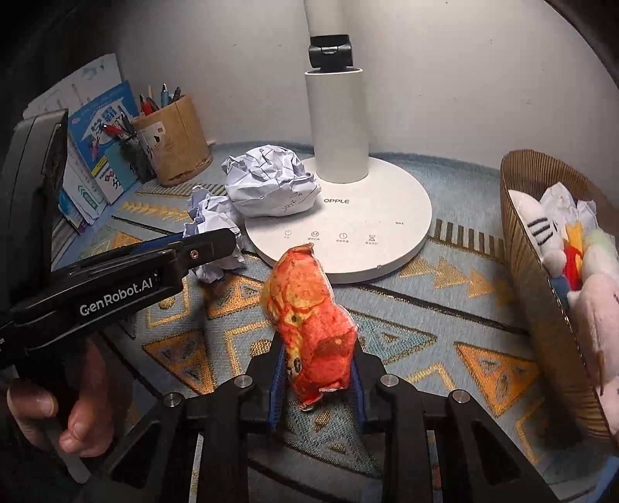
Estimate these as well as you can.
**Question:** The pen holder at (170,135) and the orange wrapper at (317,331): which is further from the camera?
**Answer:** The pen holder

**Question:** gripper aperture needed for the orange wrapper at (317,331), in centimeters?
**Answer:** 3.2 cm

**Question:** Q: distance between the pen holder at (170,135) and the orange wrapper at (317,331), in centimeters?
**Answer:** 30.8 cm

